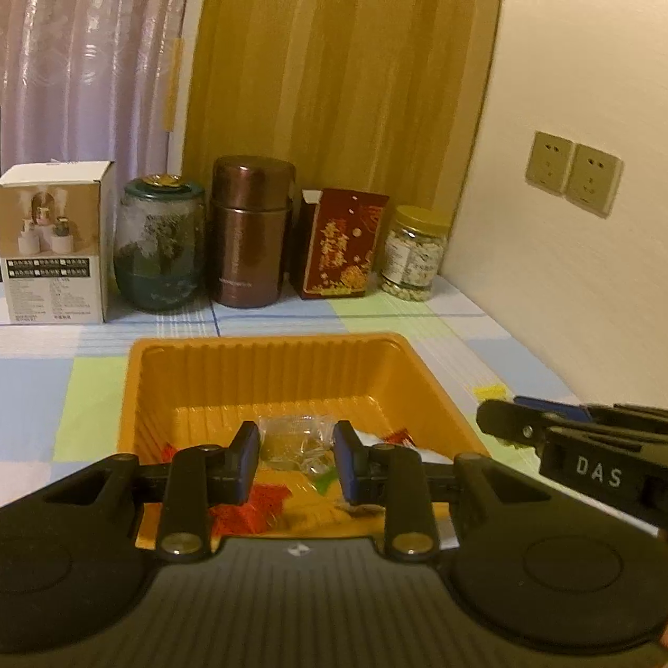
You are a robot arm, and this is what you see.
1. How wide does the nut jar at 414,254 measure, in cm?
9.5 cm
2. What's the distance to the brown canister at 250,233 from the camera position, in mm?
491 mm
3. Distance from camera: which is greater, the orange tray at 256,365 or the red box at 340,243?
the red box
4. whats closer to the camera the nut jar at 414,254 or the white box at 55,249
the white box
